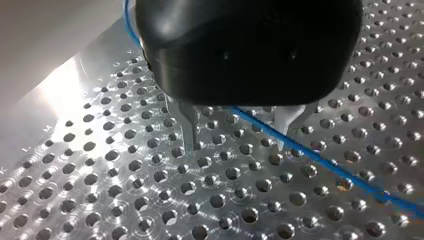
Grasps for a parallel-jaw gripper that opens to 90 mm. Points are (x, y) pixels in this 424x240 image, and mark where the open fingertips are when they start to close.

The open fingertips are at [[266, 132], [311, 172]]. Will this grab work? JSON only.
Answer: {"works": false, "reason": "finger_hits_object"}

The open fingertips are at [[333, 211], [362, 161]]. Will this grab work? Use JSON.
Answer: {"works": false, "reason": "slips"}

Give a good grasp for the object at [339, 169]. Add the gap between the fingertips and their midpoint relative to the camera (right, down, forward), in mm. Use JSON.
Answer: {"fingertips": [[274, 170], [295, 131]], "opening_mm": 32, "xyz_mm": [42, 13, 184]}

